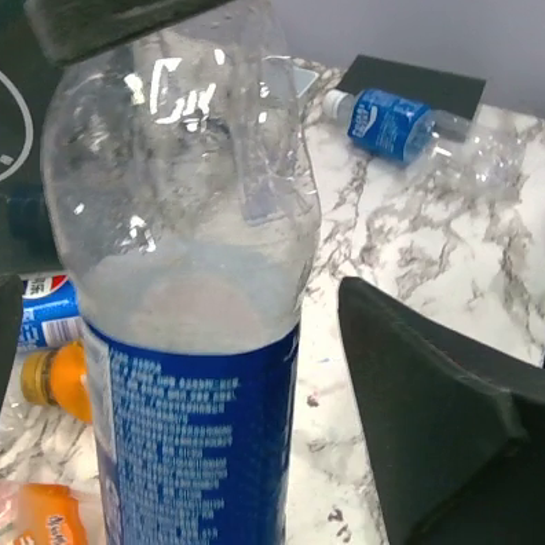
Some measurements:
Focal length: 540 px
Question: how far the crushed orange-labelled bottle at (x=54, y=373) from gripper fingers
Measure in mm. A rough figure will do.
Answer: 274 millimeters

